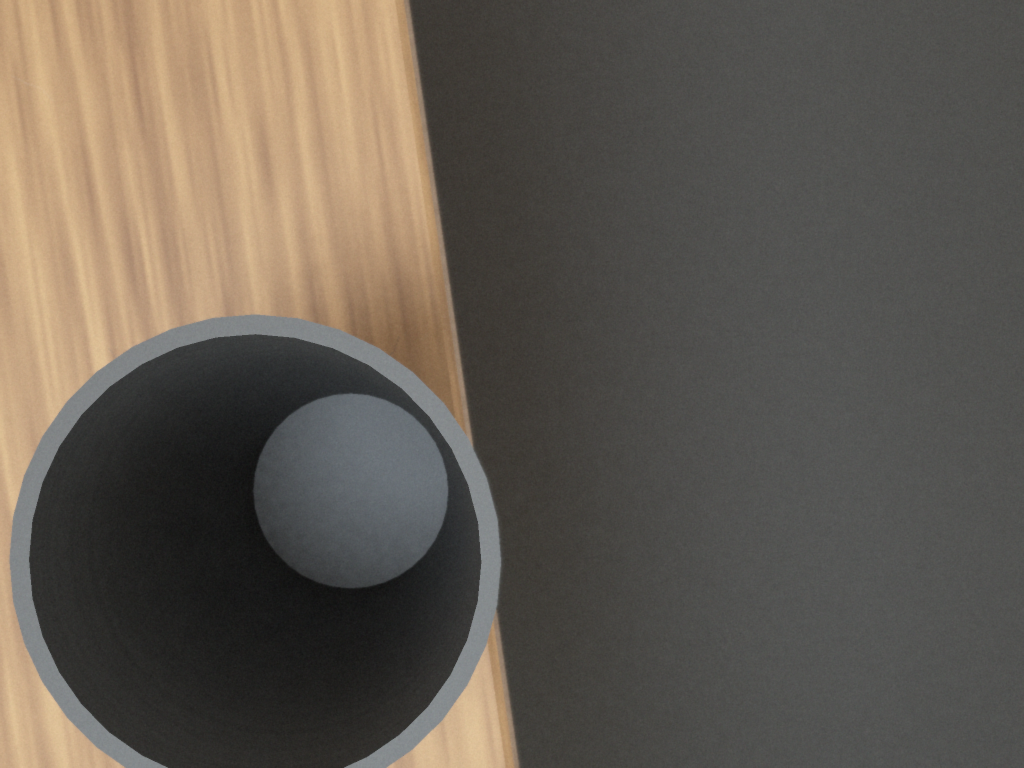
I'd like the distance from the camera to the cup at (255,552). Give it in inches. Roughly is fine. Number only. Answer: 11
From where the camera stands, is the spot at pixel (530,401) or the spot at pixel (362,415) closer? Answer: spot at pixel (362,415)
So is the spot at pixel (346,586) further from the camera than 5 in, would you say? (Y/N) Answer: Y
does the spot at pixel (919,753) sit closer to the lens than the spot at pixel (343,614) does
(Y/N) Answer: N
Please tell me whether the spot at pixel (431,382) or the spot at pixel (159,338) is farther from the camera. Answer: spot at pixel (431,382)
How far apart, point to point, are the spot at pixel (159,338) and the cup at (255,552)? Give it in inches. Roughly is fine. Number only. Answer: 4
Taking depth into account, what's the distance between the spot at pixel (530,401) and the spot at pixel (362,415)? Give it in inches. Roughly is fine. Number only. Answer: 28
